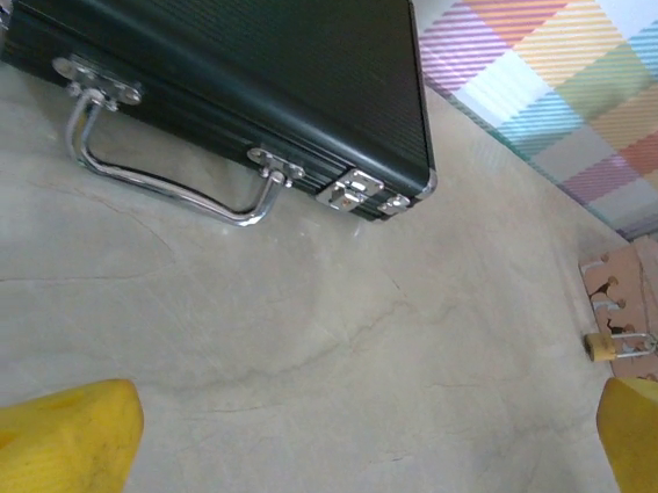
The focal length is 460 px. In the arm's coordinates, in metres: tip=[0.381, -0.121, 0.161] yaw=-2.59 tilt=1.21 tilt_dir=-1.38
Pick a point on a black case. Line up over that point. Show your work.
Black case: pixel (282, 53)
Spot straight below the gripper: (125, 473)
Gap right in the picture ≈ 0.000 m
Gap up in the picture ≈ 0.191 m
Picture right, in the arm's axes = (cos(yaw), sin(yaw)) = (cos(-2.59), sin(-2.59)) = (-0.852, -0.524)
Picture up, in the arm's axes = (-sin(yaw), cos(yaw)) = (0.524, -0.852)
Move = gap right × picture right + gap up × picture up = 0.000 × (-0.852, -0.524) + 0.191 × (0.524, -0.852) = (0.100, -0.163) m
New position = tip + move = (0.381, -0.121) + (0.100, -0.163) = (0.481, -0.284) m
Distance to move = √(0.100² + (-0.163)²) = 0.191 m
Lined up before the move (within 0.02 m)? 0.191 ≥ 0.02, so no
